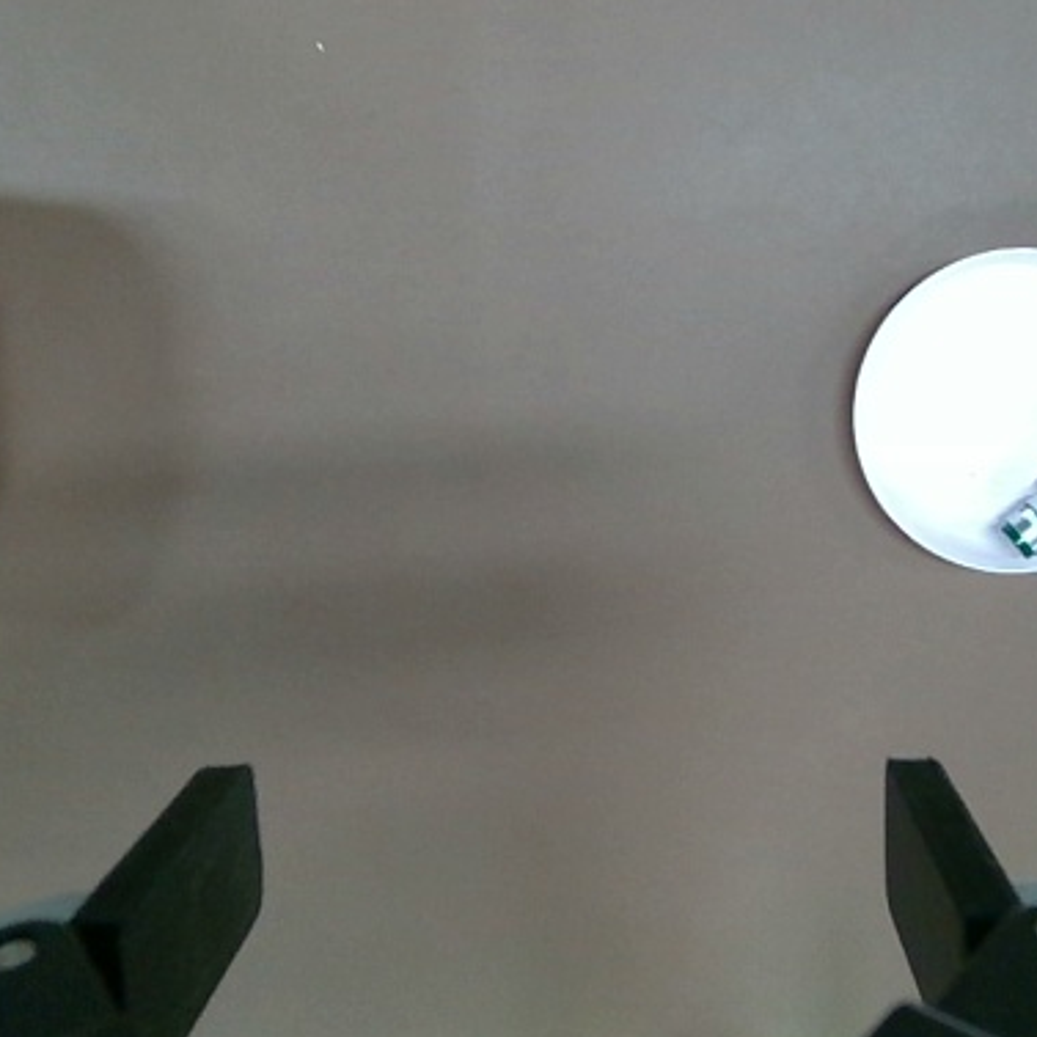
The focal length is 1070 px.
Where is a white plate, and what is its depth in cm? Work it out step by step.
Location: (1024, 356)
Opposite edges: (1017, 248), (1017, 570)
Size in the image = 570 − 248 = 322 px
True size ≈ 18.3 cm
Distance from the camera = focal length × true size ÷ size in the image = 1070 × 18.3 ÷ 322 = 60.8 cm
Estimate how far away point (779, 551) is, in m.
0.627
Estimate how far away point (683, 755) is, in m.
0.642
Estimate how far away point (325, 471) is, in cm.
62.9
